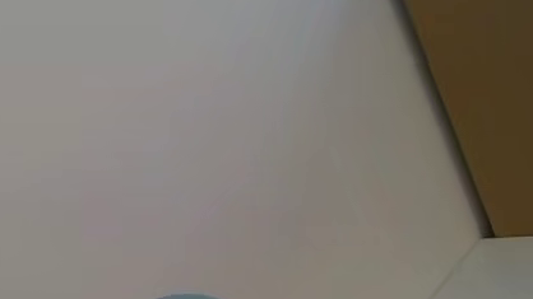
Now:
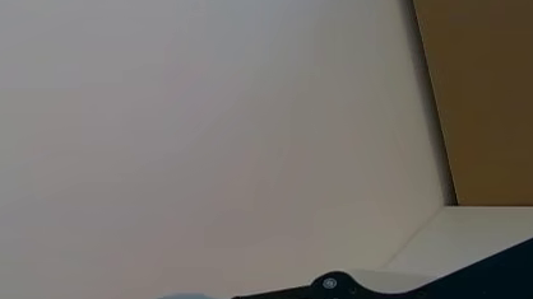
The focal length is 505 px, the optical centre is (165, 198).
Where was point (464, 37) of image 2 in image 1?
[477, 74]
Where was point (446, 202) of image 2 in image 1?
[483, 235]
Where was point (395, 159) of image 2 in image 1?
[423, 198]
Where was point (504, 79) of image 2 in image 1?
[523, 111]
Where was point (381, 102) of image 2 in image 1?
[401, 144]
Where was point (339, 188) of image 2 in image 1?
[367, 235]
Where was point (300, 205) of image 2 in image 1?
[328, 257]
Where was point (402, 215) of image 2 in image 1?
[437, 254]
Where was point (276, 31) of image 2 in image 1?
[286, 92]
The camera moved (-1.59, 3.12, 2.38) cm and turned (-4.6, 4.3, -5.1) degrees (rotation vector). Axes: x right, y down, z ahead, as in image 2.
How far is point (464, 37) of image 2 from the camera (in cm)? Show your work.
In image 1: (477, 74)
Lens distortion: small
Corrected for the turn = (477, 74) rotated by (4.6, -4.3, 5.1) degrees = (444, 63)
Parallax in y = 63 - 37 = 26 px
Pixels from centre = 63 - 198 = -135 px
Depth = (focal length · move down - pixels from centre · move ahead) / parallax = (505 · 3.12 - (-135) · 2.38) / 26 = (1575.6 - (-321.3)) / 26 = 1896.9 / 26 = 73.0 cm
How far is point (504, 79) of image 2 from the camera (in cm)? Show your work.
In image 1: (523, 111)
Lens distortion: too large to triangulate
Depth by eye ≈ 70.9 cm
